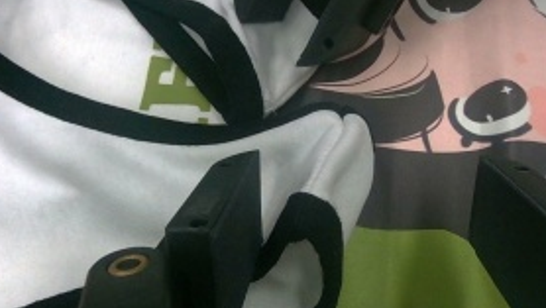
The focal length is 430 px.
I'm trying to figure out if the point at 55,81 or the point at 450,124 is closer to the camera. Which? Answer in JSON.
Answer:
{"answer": "point at 450,124"}
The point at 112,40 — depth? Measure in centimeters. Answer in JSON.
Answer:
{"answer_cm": 15.6}
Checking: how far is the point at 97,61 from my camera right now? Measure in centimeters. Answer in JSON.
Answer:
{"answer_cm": 15.4}
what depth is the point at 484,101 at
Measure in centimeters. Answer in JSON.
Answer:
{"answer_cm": 12.3}
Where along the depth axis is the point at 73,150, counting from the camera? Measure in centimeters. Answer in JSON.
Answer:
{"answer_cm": 11.8}
